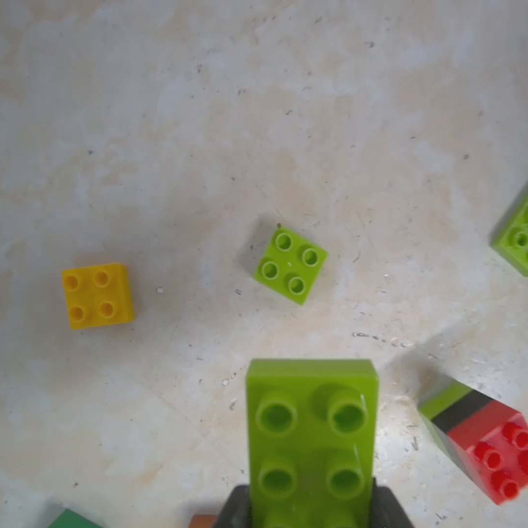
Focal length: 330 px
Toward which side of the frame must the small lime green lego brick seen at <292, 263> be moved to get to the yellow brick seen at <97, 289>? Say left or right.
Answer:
left
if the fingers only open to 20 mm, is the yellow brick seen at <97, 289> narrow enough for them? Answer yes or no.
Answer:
no
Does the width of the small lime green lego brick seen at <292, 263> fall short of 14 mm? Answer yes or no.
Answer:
no
